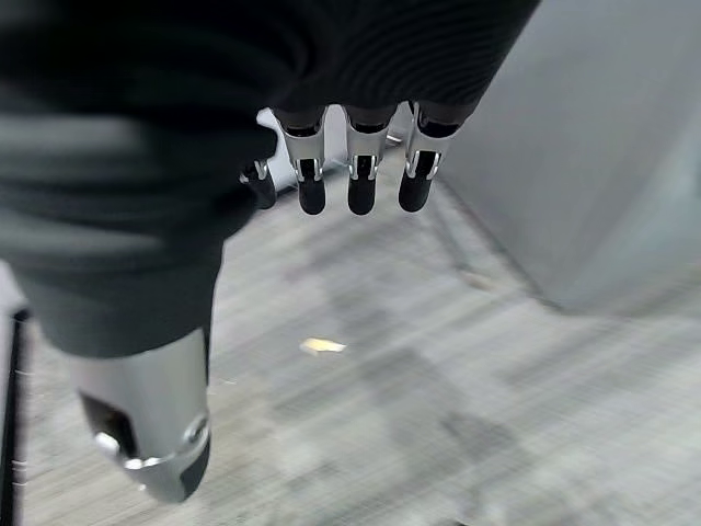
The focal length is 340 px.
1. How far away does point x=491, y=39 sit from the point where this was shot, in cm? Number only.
7.0
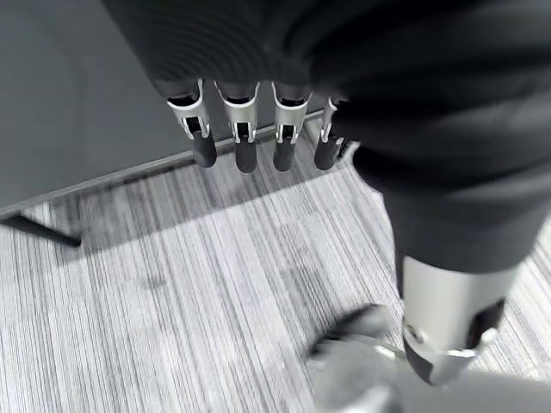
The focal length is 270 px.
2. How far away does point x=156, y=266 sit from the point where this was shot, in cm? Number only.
58.3
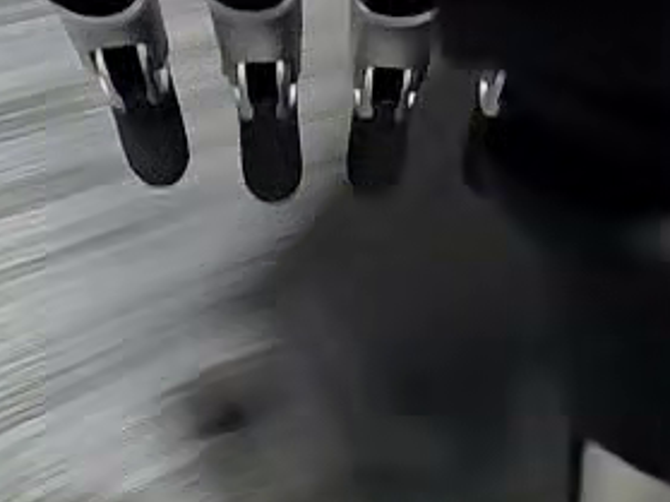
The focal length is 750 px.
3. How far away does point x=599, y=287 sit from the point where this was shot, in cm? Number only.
6.3
